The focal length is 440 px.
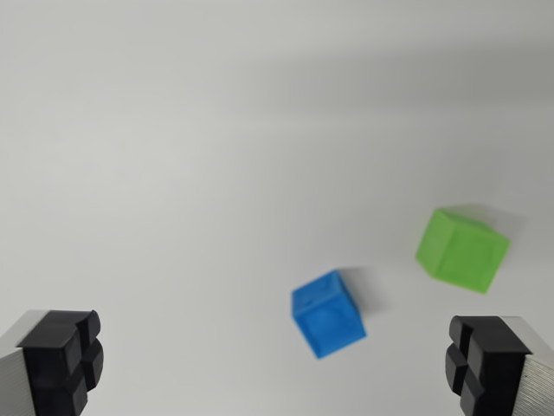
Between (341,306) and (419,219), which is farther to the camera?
(419,219)

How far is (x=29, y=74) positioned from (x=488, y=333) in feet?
1.497

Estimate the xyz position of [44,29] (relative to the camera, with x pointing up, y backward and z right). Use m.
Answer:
(0.167, -0.408, -0.221)

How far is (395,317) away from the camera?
0.471 metres

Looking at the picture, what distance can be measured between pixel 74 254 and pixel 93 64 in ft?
0.632

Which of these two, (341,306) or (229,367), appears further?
(229,367)

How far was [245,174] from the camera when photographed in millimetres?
437

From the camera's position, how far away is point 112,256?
460 millimetres

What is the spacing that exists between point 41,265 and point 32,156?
0.377 ft

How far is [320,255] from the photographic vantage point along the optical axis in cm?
45.6

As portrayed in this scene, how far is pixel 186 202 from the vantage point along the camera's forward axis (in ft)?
1.460

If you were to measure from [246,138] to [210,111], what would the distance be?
42mm

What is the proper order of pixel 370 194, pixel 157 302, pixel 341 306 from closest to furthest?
pixel 341 306 < pixel 370 194 < pixel 157 302

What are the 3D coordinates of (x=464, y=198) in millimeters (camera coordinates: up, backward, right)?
(11, -439, 180)

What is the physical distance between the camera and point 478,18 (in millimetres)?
400

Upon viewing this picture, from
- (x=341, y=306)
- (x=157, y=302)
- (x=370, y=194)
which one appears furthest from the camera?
(x=157, y=302)

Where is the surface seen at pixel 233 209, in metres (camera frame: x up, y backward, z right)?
(0.000, -0.446, -0.052)

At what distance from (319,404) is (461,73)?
0.379 m

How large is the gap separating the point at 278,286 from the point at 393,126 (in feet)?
0.659

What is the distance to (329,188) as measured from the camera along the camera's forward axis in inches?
17.29

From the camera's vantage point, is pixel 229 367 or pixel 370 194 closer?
pixel 370 194

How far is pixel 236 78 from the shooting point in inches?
16.36

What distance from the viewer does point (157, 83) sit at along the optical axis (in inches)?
16.46
